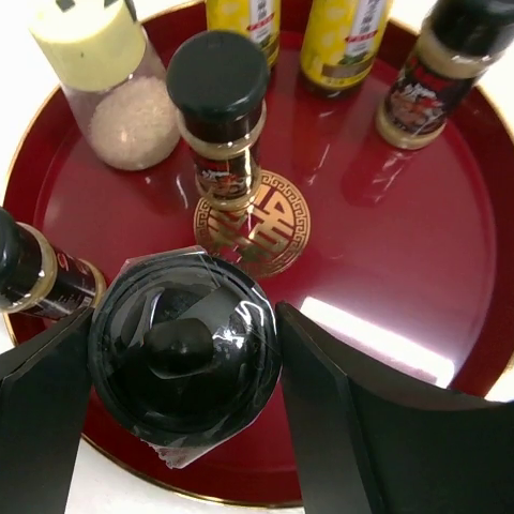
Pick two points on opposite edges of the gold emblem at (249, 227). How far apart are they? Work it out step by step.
Actual size: about 5.9 cm
Edges: (233, 256), (279, 175)
Apparent size = sqrt((279 - 233)^2 + (256 - 175)^2) = 93 px
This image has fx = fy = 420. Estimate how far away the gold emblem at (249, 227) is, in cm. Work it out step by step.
Distance = focal length * actual size / apparent size = 420 * 5.9 / 93 = 26.6 cm
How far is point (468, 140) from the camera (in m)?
0.25
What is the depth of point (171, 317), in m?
0.12
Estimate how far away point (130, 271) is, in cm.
13.2
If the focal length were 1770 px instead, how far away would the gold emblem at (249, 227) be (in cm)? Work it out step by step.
Distance = focal length * actual size / apparent size = 1770 * 5.9 / 93 = 112.3 cm
